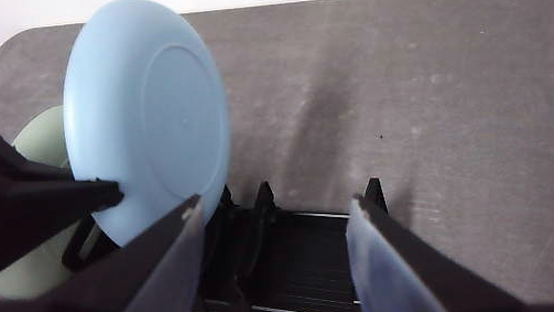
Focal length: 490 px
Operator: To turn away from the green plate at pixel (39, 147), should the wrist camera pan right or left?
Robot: right
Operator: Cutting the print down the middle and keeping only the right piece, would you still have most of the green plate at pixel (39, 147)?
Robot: no
